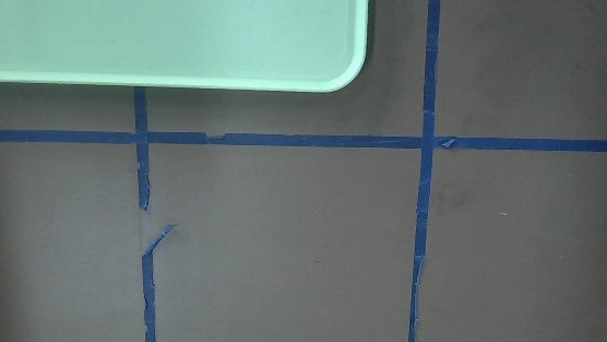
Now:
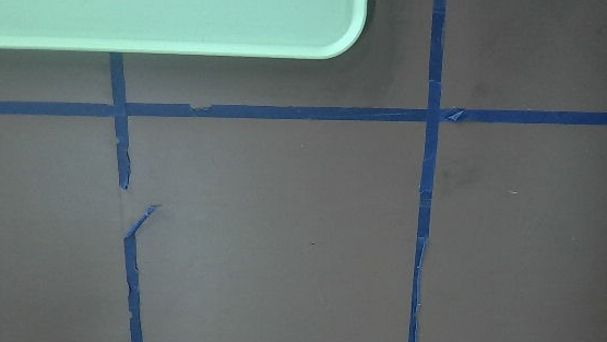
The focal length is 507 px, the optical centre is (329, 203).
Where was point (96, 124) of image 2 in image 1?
[120, 150]
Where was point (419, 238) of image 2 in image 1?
[416, 256]
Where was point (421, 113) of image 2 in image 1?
[417, 140]
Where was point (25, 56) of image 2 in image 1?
[58, 90]
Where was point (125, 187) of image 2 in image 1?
[144, 208]
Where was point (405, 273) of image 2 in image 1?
[403, 290]
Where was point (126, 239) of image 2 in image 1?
[144, 257]
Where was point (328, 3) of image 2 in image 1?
[331, 43]
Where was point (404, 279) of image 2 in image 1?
[403, 295]
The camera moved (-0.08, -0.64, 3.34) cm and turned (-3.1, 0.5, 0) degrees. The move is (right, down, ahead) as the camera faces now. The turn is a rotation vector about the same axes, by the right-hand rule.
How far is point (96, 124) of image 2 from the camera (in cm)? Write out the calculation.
Same point in image 1: (120, 150)
Lens distortion: small
Corrected for the turn = (120, 150) rotated by (3.1, -0.5, 0) degrees = (113, 122)
Disparity in x = 113 - 96 = 17 px
Pixels from centre = 113 - 329 = -216 px
Depth = (focal length * move right - pixels from centre * move ahead) / disparity = (507 * (-0.08) - (-216) * 3.34) / 17 = (-40.56 - (-721.44)) / 17 = 680.88 / 17 = 40.1 cm
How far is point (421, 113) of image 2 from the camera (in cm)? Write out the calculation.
Same point in image 1: (417, 140)
Lens distortion: small
Corrected for the turn = (417, 140) rotated by (3.1, -0.5, 0) degrees = (413, 112)
Disparity in x = 413 - 421 = -8 px, too small to triangulate
Estimated depth ≈ 39.8 cm
